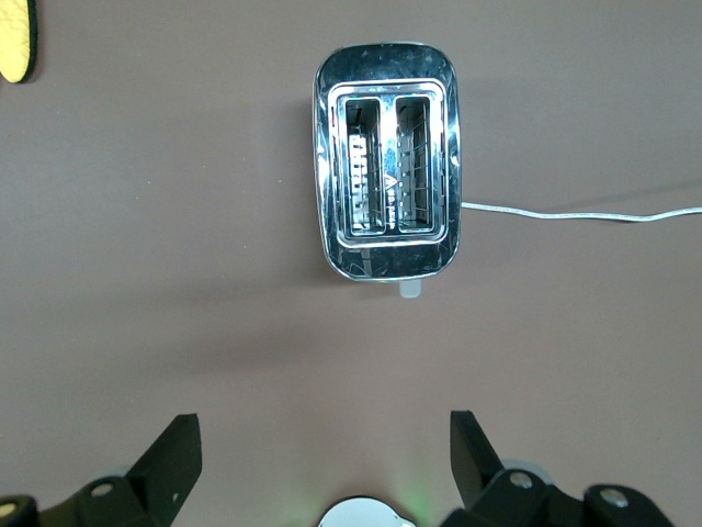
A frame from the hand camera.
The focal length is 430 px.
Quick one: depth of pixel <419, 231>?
Looks like 464 mm.
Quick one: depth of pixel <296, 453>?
Looks like 692 mm.
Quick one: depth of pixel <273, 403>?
Looks like 677 mm.
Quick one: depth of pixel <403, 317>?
Looks like 661 mm.
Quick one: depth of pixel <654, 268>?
Looks like 661 mm.
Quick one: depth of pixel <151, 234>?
Looks like 626 mm.
